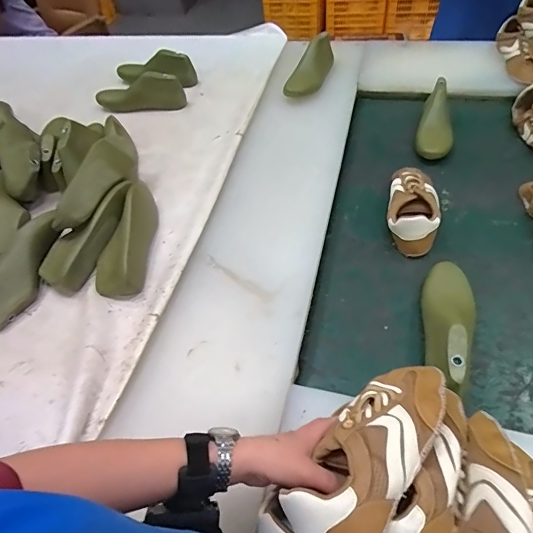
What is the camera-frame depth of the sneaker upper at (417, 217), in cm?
78.2
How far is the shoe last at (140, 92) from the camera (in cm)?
102.4
